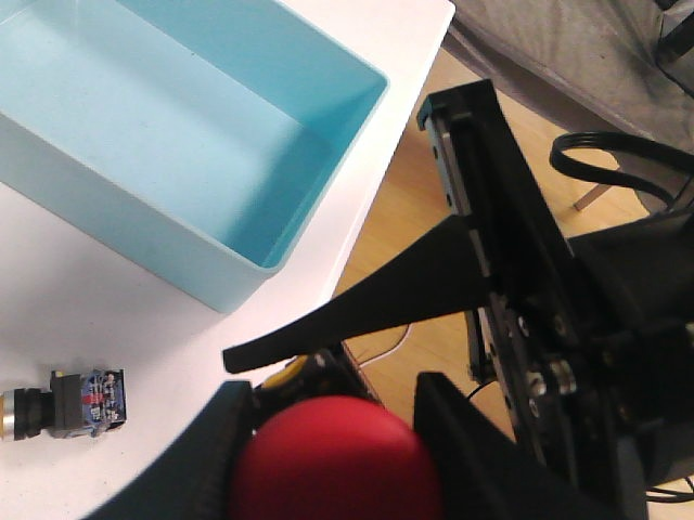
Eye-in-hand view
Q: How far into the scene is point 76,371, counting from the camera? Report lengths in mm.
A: 350
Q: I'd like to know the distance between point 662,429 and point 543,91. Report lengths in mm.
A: 687
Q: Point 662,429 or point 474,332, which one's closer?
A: point 662,429
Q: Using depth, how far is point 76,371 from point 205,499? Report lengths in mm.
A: 320
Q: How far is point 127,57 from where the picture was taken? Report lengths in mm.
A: 462
